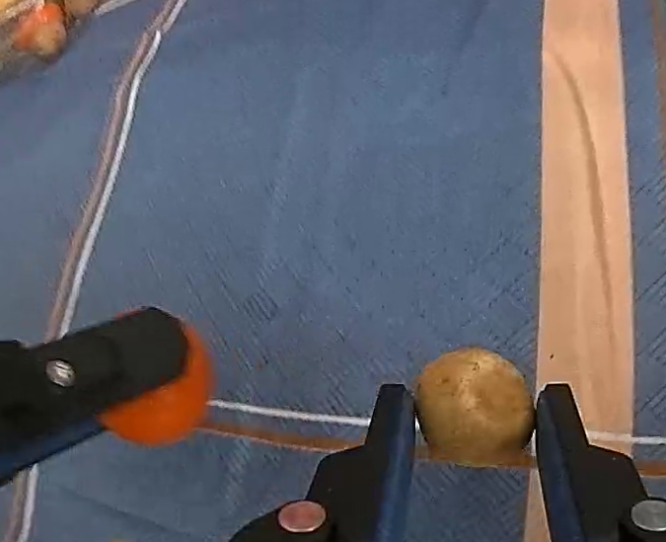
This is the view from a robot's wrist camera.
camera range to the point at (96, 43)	32 cm
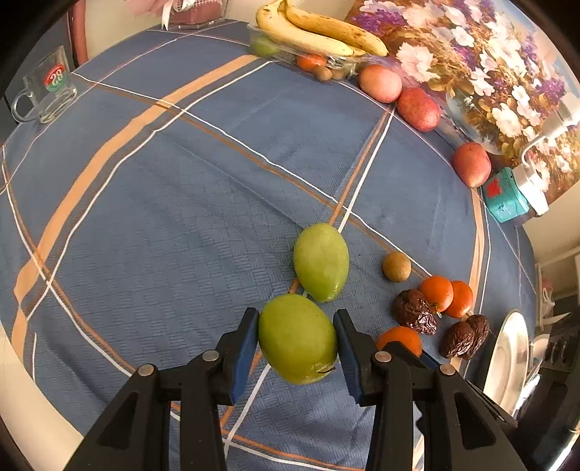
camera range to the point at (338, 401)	14 cm
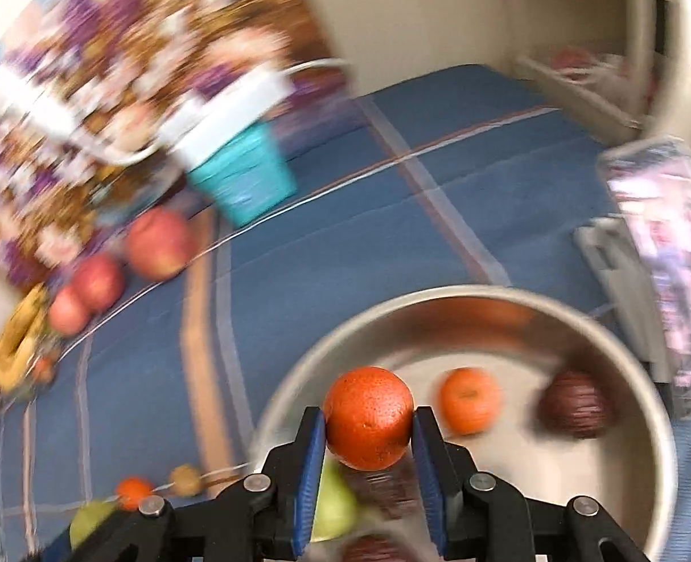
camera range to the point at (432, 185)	28 cm
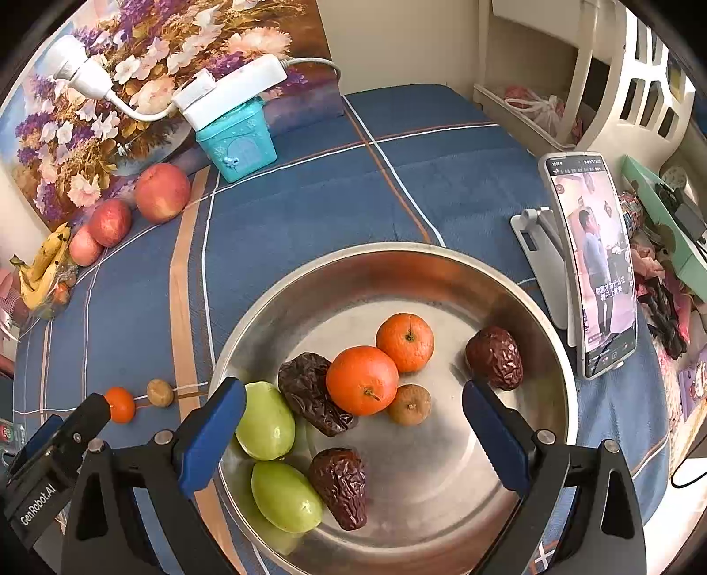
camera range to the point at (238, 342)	16 cm
